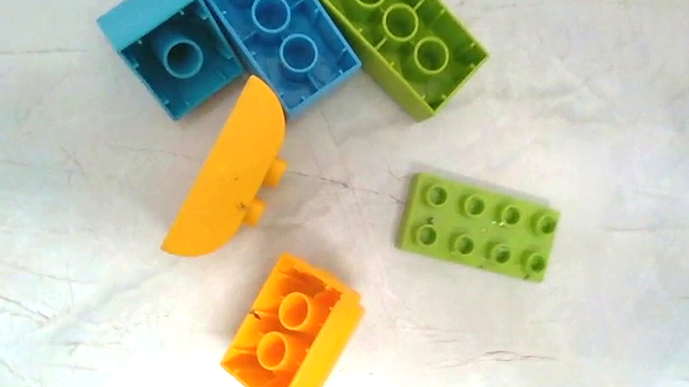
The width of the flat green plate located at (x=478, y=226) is 1.3 inches.
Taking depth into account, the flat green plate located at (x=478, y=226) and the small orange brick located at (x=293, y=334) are 3.3 inches apart.
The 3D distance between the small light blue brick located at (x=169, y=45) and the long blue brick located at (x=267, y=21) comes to 1.4 inches.
